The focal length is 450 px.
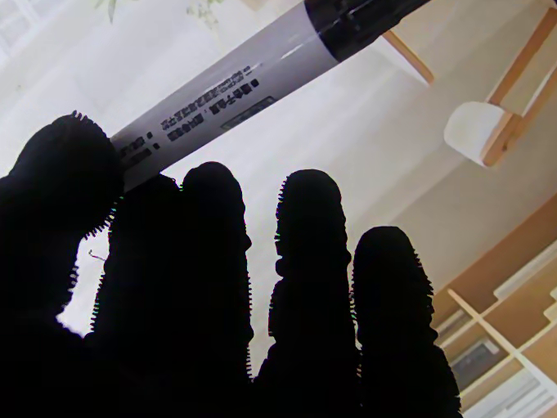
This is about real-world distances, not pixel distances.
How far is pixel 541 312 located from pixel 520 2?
0.253m

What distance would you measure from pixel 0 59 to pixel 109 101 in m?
0.162

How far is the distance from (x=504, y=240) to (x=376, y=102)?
150mm

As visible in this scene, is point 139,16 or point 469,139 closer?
point 469,139

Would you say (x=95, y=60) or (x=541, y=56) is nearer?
(x=541, y=56)

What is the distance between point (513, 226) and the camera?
0.384 meters

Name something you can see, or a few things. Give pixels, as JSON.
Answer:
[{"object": "marker", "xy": [273, 45]}]

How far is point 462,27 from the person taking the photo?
15.79 inches

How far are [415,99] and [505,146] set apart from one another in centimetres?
8.0

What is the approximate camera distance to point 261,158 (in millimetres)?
409

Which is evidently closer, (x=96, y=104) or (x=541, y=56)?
(x=541, y=56)

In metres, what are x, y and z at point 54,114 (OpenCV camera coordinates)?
(-0.238, -0.100, 0.442)

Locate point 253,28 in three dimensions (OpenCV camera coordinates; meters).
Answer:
(-0.025, -0.171, 0.417)

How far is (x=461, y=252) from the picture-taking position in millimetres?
386

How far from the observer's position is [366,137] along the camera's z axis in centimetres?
40.1

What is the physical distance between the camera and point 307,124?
407mm

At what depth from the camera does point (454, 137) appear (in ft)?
1.295

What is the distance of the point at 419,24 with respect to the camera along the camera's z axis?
40.4 centimetres
